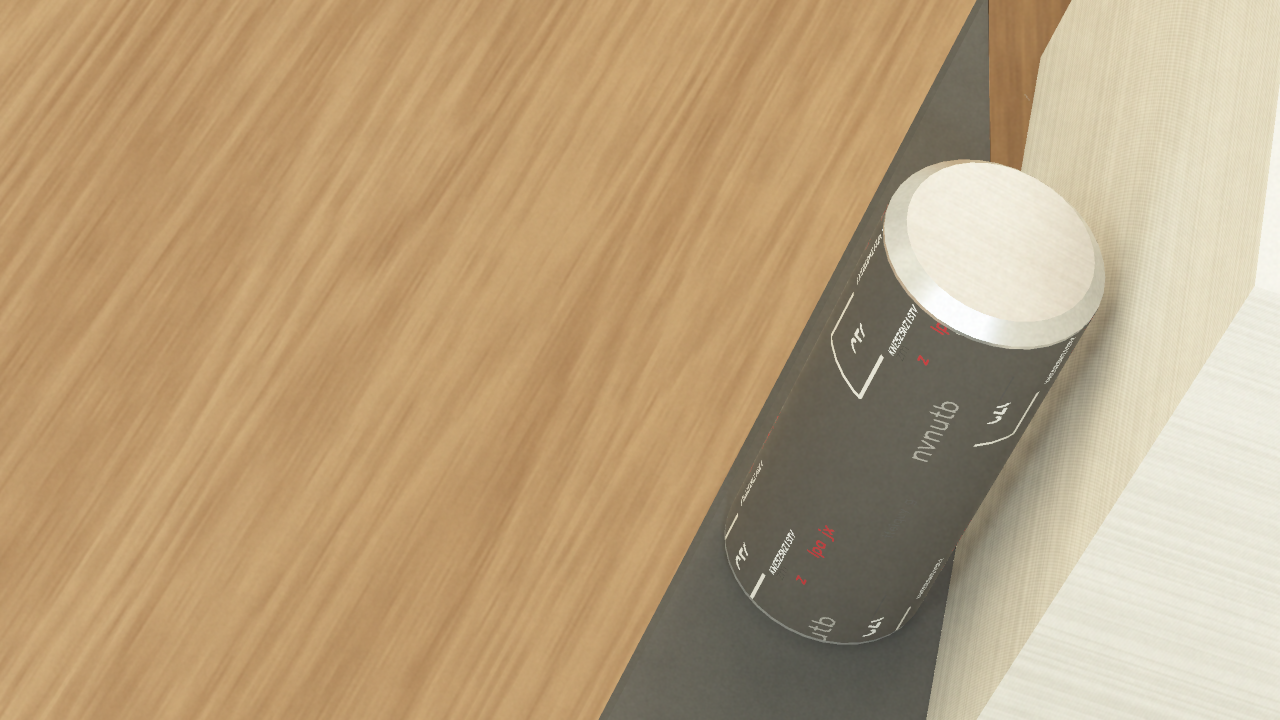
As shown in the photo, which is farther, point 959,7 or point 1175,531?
point 959,7

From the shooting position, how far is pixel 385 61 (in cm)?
226.6

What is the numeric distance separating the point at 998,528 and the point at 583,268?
1.168m

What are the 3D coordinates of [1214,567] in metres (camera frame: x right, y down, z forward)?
(0.125, 0.045, 0.956)

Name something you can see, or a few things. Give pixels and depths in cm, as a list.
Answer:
- can (912, 399): 99.9 cm

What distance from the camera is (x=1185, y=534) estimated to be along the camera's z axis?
0.949 metres

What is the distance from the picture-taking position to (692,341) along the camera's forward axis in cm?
221.2

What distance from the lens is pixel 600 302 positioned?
2.211 meters

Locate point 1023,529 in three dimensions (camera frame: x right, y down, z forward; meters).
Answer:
(0.090, 0.040, 1.032)

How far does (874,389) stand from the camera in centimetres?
100.4

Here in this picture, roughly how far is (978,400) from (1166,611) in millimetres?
66

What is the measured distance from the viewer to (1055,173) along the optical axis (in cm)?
113.9

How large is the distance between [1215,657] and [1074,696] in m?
0.038

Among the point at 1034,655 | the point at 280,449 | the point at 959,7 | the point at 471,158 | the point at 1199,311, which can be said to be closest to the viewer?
the point at 1199,311

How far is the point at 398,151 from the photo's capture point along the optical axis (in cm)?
223.3

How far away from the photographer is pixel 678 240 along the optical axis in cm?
224.9

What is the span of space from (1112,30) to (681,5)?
123.0 cm

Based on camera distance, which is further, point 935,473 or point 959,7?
point 959,7
